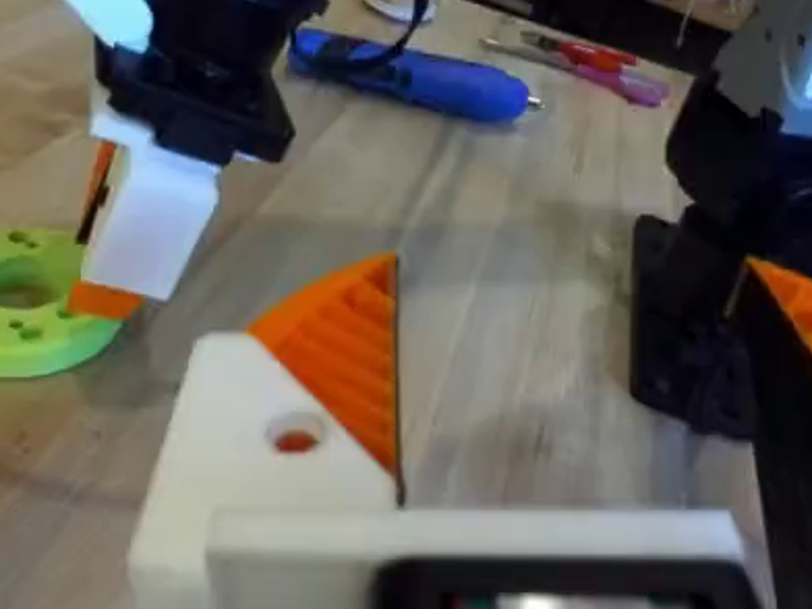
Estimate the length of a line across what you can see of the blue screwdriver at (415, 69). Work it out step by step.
Real size ≈ 4.3 cm
Opposite edges: (409, 102), (419, 52)
Size in the image = √((419 - 409)² + (102 - 52)²) = 51 px
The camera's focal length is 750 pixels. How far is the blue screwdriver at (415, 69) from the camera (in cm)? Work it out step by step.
Depth = focal length · real size / size in the image = 750 · 4.3 / 51 = 63.2 cm
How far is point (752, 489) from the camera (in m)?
0.38
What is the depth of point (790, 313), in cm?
14.6
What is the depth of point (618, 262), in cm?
53.0
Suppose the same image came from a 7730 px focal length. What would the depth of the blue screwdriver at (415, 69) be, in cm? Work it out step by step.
Depth = focal length · real size / size in the image = 7730 · 4.3 / 51 = 651.7 cm
